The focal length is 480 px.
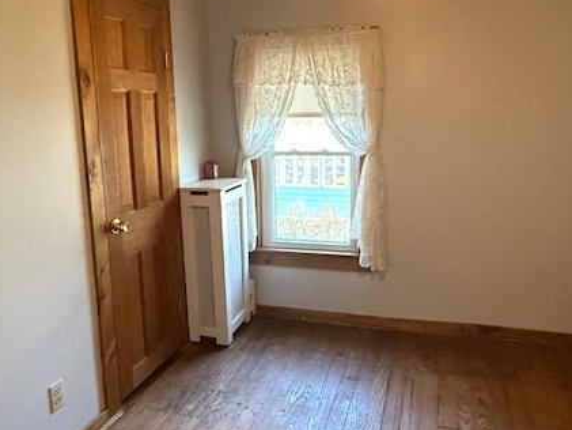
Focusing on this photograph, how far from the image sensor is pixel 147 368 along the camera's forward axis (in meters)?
2.78

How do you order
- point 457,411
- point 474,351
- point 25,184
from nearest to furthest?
point 25,184
point 457,411
point 474,351

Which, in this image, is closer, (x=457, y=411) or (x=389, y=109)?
(x=457, y=411)

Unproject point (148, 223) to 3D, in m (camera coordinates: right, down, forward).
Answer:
(-0.77, 0.05, 2.70)

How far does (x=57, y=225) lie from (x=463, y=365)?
2.36m

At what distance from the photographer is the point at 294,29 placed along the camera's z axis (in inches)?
123

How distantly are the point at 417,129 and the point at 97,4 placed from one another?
6.46 ft

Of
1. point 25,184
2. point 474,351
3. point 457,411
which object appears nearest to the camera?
point 25,184

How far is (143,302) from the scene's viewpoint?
2.74 m

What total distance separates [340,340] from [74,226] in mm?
1856

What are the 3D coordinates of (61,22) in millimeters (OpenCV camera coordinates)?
(-957, -823, 2039)

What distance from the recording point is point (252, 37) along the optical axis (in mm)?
3175

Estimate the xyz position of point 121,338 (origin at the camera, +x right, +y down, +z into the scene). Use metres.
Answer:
(-0.85, 0.64, 2.54)

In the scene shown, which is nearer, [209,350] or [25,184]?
[25,184]

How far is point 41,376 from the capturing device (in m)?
2.06

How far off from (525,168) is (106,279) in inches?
98.0

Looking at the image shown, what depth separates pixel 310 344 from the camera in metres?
3.19

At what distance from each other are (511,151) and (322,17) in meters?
1.46

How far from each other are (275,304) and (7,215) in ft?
6.92

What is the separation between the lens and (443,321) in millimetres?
3263

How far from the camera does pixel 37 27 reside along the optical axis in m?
1.93

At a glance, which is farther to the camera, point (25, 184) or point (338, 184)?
point (338, 184)

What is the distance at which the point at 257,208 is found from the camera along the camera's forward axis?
11.4 feet
